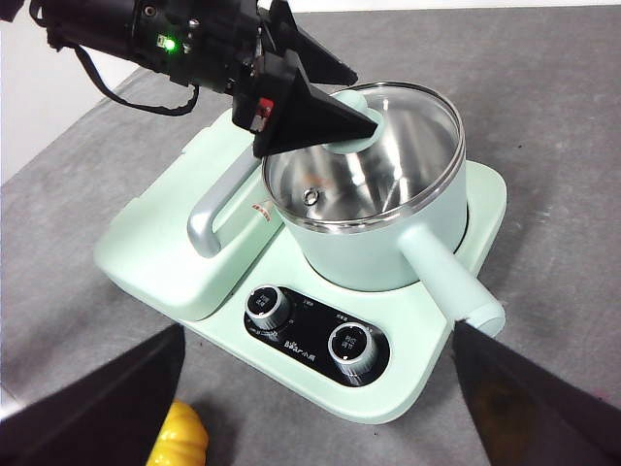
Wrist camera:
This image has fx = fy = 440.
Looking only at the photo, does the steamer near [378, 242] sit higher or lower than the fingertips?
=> higher
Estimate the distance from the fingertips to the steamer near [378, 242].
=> about 7.3 in
